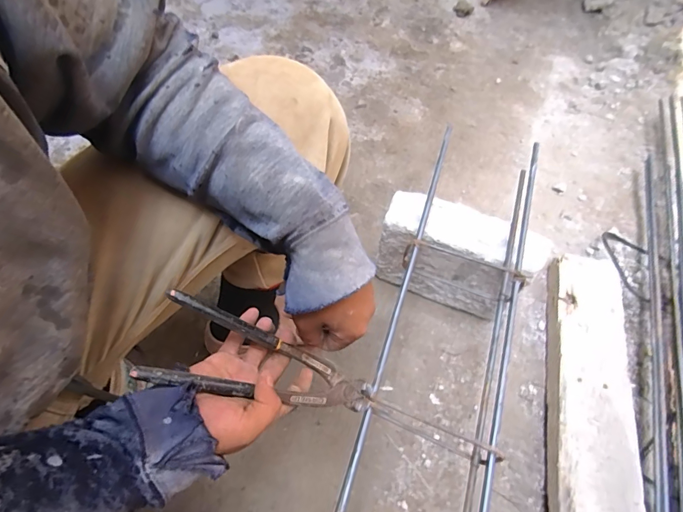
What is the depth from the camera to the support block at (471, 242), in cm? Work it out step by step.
Edges: (389, 204), (547, 264)
Physical size across the line of sight ≈ 28.7 cm
Size in the image = √((547 - 389)² + (264 - 204)²) = 169 px
Focal length ≈ 390 px
Depth = focal length × physical size / size in the image = 390 × 28.7 / 169 = 66.2 cm
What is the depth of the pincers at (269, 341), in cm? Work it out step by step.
Edges: (170, 299), (368, 390)
Physical size across the line of sight ≈ 20.0 cm
Size in the image = √((368 - 170)² + (390 - 299)²) = 218 px
Depth = focal length × physical size / size in the image = 390 × 20.0 / 218 = 35.8 cm
